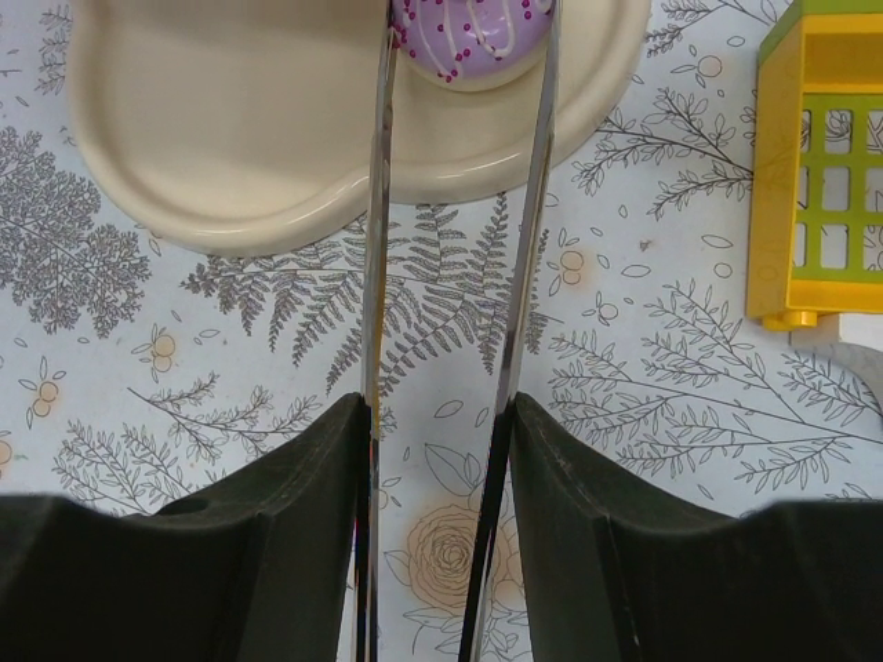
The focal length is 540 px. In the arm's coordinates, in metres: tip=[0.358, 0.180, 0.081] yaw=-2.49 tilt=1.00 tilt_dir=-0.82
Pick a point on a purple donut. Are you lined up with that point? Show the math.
Purple donut: pixel (467, 44)
Going straight down, the gripper lands at: (465, 405)
Offset right in the picture ≈ 0.007 m
Offset up in the picture ≈ 0.123 m
Picture right, in the arm's axes = (cos(yaw), sin(yaw)) = (cos(-2.49), sin(-2.49)) = (-0.795, -0.606)
Picture up, in the arm's axes = (-sin(yaw), cos(yaw)) = (0.606, -0.795)
Move = offset right × picture right + offset up × picture up = 0.007 × (-0.795, -0.606) + 0.123 × (0.606, -0.795) = (0.069, -0.102) m
Goal = tip + move = (0.358, 0.180) + (0.069, -0.102) = (0.427, 0.078) m
Length of the move = √(0.069² + (-0.102)²) = 0.123 m
Lined up (within 0.02 m)? 0.123 ≥ 0.02, so no
